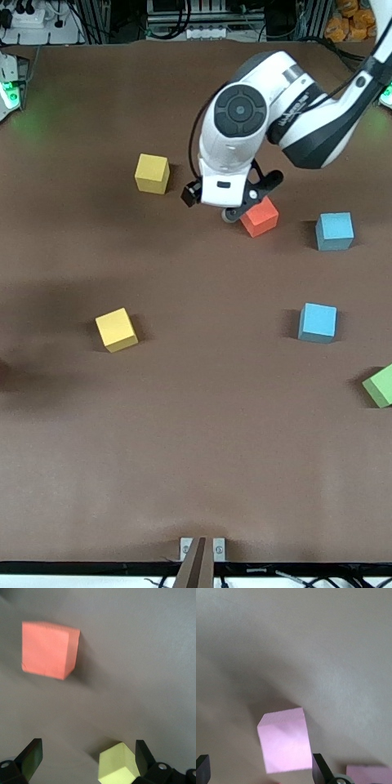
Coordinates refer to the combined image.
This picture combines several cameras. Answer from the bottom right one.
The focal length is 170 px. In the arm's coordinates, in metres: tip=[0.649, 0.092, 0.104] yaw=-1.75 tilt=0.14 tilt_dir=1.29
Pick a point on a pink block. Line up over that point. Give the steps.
Pink block: at (283, 739)
Spot straight below the gripper: (269, 737)
Offset right in the picture ~ 0.018 m
Offset up in the picture ~ -0.002 m
Picture right, in the arm's axes = (cos(yaw), sin(yaw)) = (cos(-1.75), sin(-1.75)) = (-0.178, -0.984)
Picture up, in the arm's axes = (-sin(yaw), cos(yaw)) = (0.984, -0.178)
Move = offset right * picture right + offset up * picture up = 0.018 * (-0.178, -0.984) + (-0.002) * (0.984, -0.178) = (-0.005, -0.017) m
Goal = tip + move = (0.649, 0.092) + (-0.005, -0.017) = (0.644, 0.075) m
Distance to move = sqrt((-0.005)**2 + (-0.017)**2) = 0.018 m
Already lined up (within 0.02 m)? 0.018 < 0.02, so yes
